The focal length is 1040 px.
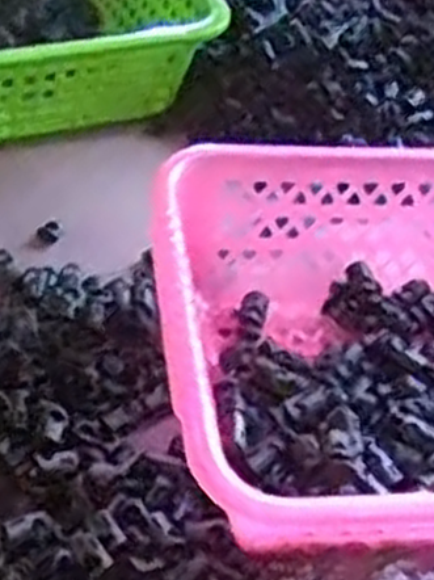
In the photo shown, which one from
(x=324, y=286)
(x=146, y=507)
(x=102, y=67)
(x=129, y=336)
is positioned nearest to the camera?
(x=146, y=507)

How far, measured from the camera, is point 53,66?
0.62 metres

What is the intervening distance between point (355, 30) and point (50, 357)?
34.5 cm

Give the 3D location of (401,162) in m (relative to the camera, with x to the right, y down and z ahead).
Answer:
(0.095, -0.066, 0.542)

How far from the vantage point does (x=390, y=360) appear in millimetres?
519

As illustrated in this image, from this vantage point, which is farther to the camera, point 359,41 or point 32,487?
point 359,41

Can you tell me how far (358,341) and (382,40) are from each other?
27.5 cm

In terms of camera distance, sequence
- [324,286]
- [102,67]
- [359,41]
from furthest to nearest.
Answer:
[359,41], [102,67], [324,286]

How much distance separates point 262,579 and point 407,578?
0.201 ft

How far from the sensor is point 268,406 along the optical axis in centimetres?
48.6

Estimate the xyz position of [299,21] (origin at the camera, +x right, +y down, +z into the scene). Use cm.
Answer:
(5.6, -18.3, 70.9)

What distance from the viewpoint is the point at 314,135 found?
67.1cm

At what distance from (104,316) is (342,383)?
0.12m

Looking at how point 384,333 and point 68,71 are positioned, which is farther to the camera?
point 68,71

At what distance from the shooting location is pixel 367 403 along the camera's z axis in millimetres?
496

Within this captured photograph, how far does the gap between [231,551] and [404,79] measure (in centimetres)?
38.7

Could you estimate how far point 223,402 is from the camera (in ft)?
1.60

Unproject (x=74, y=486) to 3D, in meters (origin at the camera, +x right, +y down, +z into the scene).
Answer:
(-0.061, 0.084, 0.447)

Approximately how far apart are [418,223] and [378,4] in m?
0.24

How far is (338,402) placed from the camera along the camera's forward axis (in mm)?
485

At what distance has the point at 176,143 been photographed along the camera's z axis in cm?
69.2

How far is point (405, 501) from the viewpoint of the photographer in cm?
39.3

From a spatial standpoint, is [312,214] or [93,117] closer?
[312,214]
